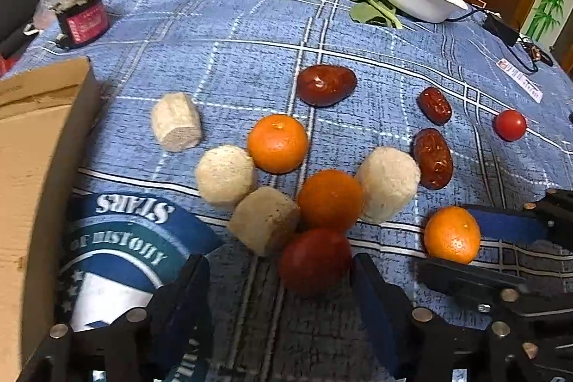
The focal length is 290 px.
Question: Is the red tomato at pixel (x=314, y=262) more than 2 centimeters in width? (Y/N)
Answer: Y

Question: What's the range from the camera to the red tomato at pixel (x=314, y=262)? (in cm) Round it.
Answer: approximately 11 centimeters

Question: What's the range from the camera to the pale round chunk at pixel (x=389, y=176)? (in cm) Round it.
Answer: approximately 13 centimeters

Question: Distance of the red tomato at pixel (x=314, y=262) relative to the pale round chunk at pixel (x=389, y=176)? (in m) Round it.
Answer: approximately 0.06 meters

